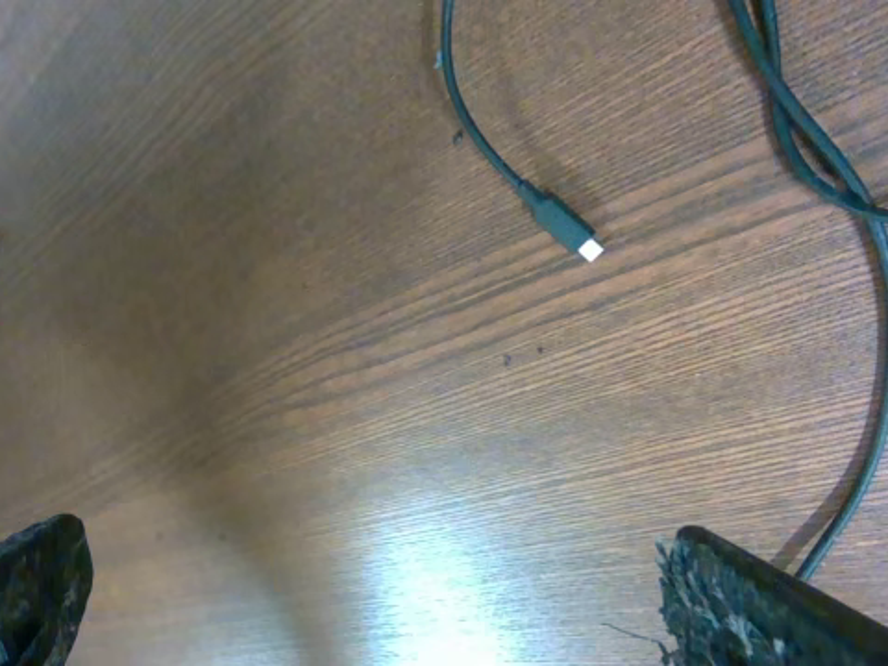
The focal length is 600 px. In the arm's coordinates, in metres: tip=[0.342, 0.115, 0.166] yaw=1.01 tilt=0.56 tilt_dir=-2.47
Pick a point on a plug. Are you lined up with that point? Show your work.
Plug: at (563, 222)
Where the gripper would land: (608, 328)
Error right in the picture ≈ -0.020 m
Error up in the picture ≈ 0.041 m
Picture right, in the arm's axes = (cos(yaw), sin(yaw)) = (cos(1.01), sin(1.01)) = (0.532, 0.847)
Picture up, in the arm's axes = (-sin(yaw), cos(yaw)) = (-0.847, 0.532)
Move = error right × picture right + error up × picture up = -0.020 × (0.532, 0.847) + 0.041 × (-0.847, 0.532) = (-0.045, 0.005) m
Goal = tip + move = (0.342, 0.115) + (-0.045, 0.005) = (0.297, 0.120) m
Length of the move = √((-0.045)² + 0.005²) = 0.045 m
Lined up (within 0.02 m)? 0.045 ≥ 0.02, so no
